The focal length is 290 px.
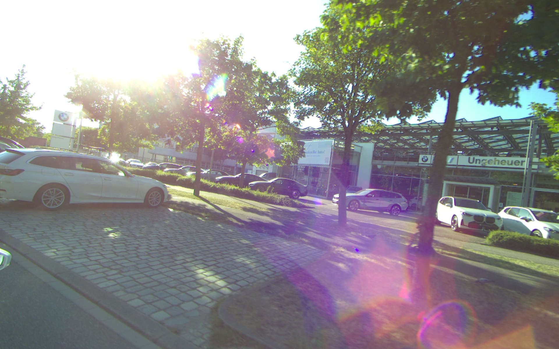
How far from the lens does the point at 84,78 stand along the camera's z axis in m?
18.2

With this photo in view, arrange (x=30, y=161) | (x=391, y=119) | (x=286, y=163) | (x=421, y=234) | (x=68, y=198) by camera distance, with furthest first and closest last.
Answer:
(x=286, y=163)
(x=68, y=198)
(x=30, y=161)
(x=391, y=119)
(x=421, y=234)

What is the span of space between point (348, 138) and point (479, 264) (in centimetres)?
533

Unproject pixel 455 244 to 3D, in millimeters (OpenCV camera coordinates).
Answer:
(6079, 2088, 9986)

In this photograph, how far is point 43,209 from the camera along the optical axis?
6.93 m

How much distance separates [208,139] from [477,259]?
14.9 m

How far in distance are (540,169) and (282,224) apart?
2231 cm

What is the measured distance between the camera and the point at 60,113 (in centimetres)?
3382

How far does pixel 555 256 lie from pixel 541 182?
16.0m

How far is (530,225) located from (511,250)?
166 inches

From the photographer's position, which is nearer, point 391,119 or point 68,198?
point 391,119

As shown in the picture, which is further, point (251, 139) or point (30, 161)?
point (251, 139)

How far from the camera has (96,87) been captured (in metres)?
18.3

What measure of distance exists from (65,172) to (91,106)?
1489 cm

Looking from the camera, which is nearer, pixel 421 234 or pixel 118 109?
pixel 421 234

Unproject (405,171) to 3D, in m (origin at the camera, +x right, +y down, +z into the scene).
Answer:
(12.74, -1.09, 29.34)

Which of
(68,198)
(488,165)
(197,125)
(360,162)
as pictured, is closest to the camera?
(68,198)

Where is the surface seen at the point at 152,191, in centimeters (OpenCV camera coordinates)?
(-419, 28, 935)

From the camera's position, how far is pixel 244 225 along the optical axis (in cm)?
842

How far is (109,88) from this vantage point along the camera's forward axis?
64.7 feet

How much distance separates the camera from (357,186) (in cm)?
2742

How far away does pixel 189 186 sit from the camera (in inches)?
774

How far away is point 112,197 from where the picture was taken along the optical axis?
8.30 m
